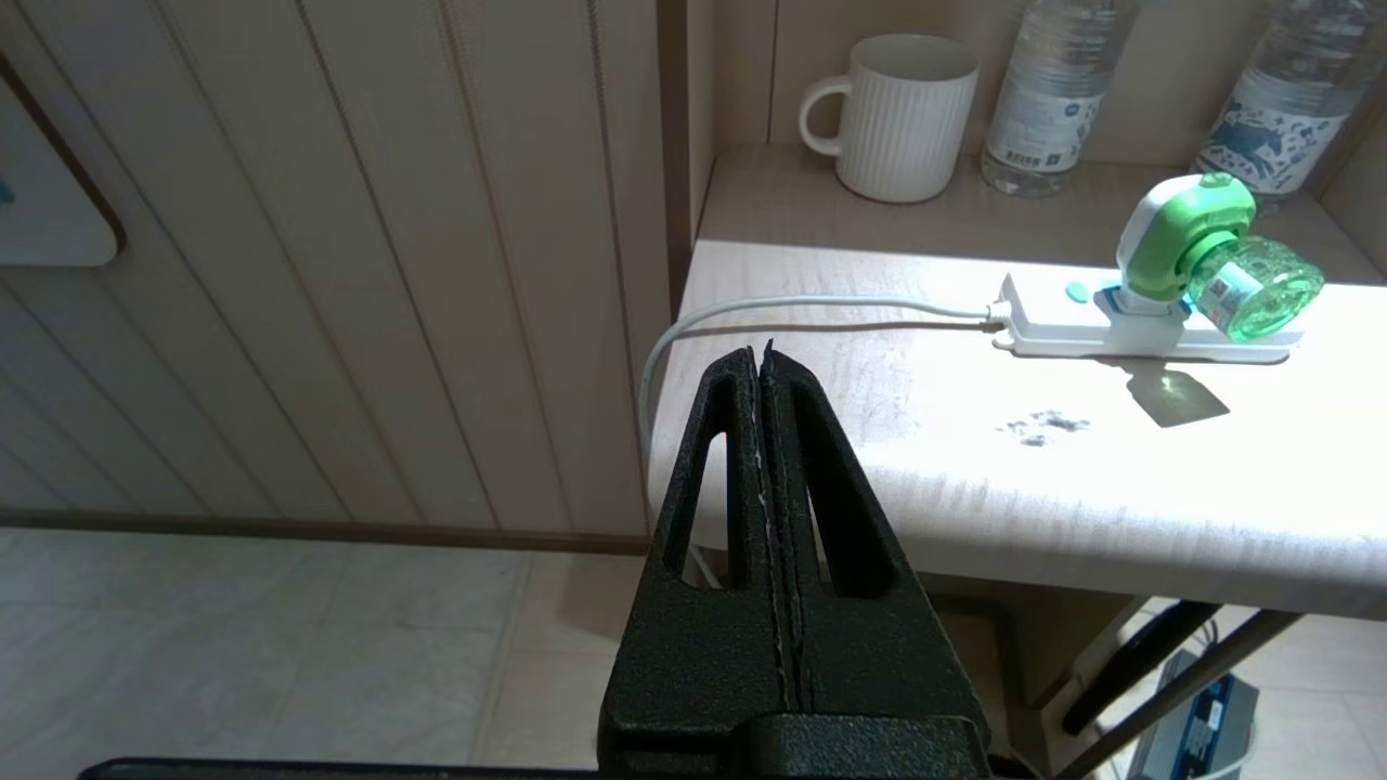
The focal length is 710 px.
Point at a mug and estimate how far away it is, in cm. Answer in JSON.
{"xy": [907, 85], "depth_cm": 48.0}
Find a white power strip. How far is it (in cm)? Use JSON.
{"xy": [1062, 317], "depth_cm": 40.6}
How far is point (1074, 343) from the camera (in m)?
0.415
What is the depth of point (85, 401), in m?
1.096
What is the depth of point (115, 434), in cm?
115.8
